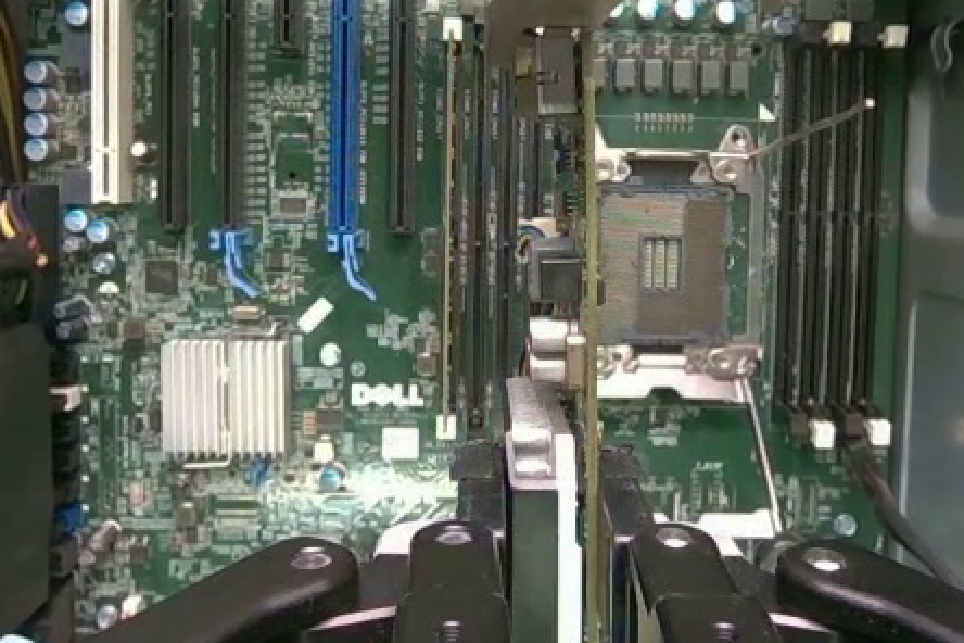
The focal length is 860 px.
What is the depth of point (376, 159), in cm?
31.0
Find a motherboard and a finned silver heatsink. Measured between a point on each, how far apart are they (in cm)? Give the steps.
Motherboard: pixel (318, 209), depth ≈ 31.1 cm
Finned silver heatsink: pixel (226, 385), depth ≈ 30.7 cm
Difference across the image ≈ 7.1 cm
Depth difference = 31.1 - 30.7 = 0.4 cm
Straight-line distance = sqrt(difference across the image^2 + depth difference^2) = sqrt(7.1^2 + 0.4^2) = 7.1 cm
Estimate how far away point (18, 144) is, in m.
0.300
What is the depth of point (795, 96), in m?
0.315
